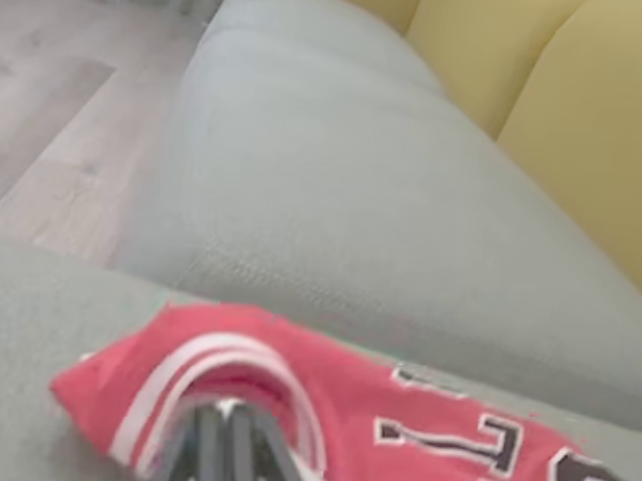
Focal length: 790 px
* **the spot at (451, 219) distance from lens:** 32 in
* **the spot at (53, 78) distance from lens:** 77 in
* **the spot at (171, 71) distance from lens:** 96 in
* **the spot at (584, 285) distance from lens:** 32 in
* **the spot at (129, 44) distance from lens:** 101 in
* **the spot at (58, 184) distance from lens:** 56 in
